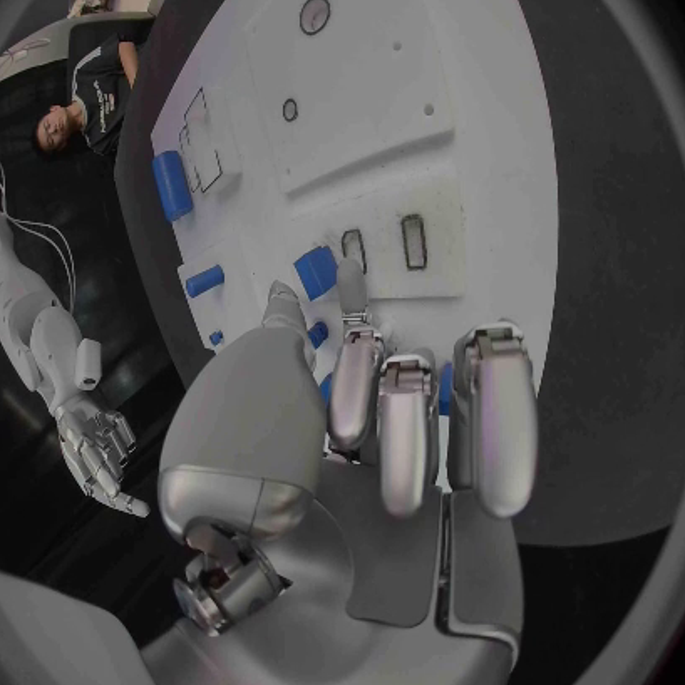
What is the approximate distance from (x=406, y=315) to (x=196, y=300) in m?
0.258

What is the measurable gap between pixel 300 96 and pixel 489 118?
0.108 meters

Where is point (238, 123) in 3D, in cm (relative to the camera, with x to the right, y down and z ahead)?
(-8.3, -14.6, 13.8)

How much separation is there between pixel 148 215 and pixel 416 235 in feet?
1.527

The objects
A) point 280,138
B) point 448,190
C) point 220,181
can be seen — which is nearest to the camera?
point 448,190

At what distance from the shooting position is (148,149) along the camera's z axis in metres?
0.227

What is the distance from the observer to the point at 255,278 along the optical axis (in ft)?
0.660

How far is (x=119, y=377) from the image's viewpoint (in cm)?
67.0

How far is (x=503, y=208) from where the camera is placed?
0.299 ft

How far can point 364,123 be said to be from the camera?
98 millimetres

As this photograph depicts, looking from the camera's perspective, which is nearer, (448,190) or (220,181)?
(448,190)

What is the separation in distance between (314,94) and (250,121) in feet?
0.224

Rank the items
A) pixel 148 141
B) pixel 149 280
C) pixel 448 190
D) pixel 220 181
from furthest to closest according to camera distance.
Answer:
pixel 149 280
pixel 148 141
pixel 220 181
pixel 448 190

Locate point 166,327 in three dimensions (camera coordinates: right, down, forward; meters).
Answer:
(-0.434, -0.026, 0.453)

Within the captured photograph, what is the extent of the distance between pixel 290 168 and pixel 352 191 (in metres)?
0.044

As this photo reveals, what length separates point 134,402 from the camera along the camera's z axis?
2.413 ft

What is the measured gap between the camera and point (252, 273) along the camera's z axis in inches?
7.91

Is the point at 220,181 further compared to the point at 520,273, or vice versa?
the point at 220,181

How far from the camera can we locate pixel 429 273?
0.386 feet

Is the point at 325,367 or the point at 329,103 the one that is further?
the point at 325,367

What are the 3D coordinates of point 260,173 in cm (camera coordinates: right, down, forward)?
(-6.3, -10.7, 15.1)

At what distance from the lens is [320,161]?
11.8cm

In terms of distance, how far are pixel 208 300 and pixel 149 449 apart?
1.046m
